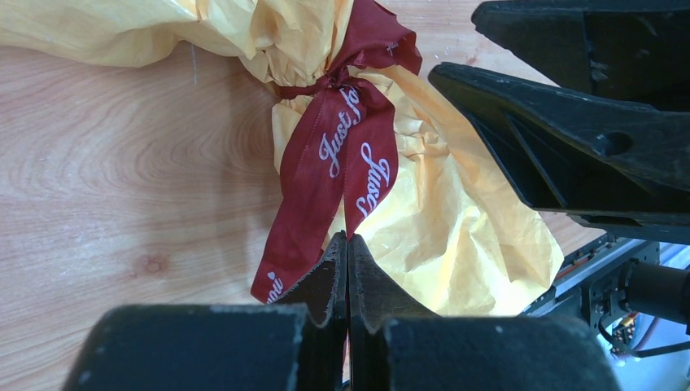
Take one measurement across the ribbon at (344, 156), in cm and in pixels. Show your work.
Real size ≈ 5.0 cm
Endpoints: (287, 144), (397, 168)
Size in the image = √((397 − 287)² + (168 − 144)²) = 113 px
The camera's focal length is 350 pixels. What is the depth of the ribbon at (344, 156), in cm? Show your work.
Depth = focal length × real size ÷ size in the image = 350 × 5.0 ÷ 113 = 15.5 cm
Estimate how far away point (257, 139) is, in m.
0.197
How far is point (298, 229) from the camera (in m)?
0.154
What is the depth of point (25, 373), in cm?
15.1
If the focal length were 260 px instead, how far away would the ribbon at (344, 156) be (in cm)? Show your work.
Depth = focal length × real size ÷ size in the image = 260 × 5.0 ÷ 113 = 11.5 cm
